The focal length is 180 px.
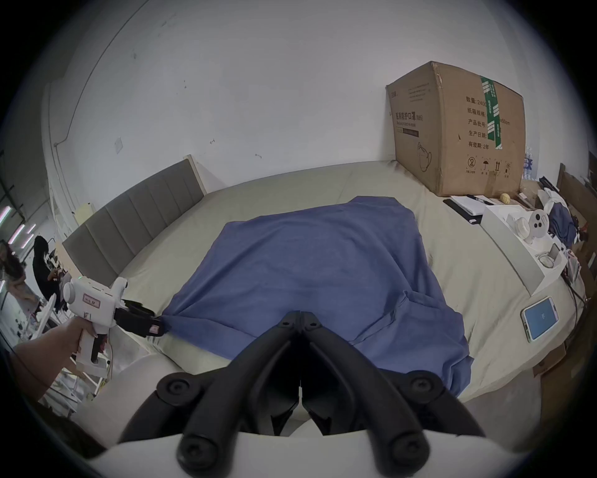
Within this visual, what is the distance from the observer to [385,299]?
275 millimetres

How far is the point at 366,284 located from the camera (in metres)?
0.312

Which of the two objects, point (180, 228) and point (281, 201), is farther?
point (180, 228)

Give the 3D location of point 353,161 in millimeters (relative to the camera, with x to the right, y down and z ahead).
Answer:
(363, -514, 1068)

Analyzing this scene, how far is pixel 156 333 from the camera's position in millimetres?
262

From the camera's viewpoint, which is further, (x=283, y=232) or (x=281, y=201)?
(x=281, y=201)

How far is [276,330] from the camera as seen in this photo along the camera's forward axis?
8.4 centimetres

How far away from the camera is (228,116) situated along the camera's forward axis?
993mm

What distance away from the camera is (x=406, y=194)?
0.557 m

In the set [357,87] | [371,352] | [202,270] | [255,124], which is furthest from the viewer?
[255,124]

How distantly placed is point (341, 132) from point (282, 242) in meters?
0.895

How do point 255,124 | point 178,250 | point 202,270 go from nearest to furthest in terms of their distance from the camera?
point 202,270
point 178,250
point 255,124

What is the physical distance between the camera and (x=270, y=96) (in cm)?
88.6

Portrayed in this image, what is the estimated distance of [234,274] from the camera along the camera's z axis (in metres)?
0.419

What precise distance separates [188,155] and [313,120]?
1040 mm

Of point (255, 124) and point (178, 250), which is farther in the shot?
point (255, 124)

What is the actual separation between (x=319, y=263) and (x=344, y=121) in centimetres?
98.0

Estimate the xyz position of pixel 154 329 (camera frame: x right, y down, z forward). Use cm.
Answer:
(-30.3, 18.8, 25.8)

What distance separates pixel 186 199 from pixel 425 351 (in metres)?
1.489

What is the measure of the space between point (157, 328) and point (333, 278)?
0.396m

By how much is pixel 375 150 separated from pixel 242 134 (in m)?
0.919

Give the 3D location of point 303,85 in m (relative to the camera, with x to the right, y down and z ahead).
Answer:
(0.031, -0.944, 0.817)

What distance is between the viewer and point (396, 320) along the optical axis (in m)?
0.238
